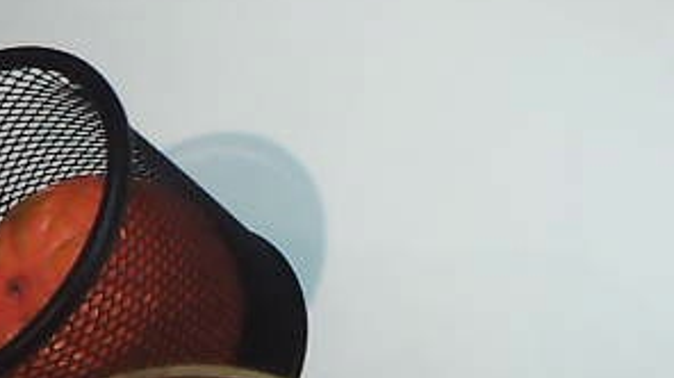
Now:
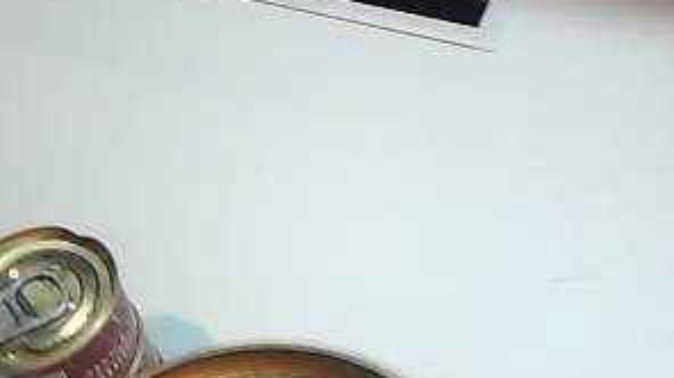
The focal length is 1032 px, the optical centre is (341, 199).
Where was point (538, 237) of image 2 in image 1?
out of view
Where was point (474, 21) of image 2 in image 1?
out of view
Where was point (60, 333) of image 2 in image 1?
out of view
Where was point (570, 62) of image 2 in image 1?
out of view
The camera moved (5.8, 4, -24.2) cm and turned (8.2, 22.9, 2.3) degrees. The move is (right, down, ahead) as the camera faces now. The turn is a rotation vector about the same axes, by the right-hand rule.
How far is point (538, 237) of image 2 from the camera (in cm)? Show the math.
Match in image 1: out of view, so can't triangulate
Depth by eye ≈ 49.1 cm
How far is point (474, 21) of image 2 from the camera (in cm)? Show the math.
Match in image 1: out of view, so can't triangulate
Depth by eye ≈ 56.9 cm
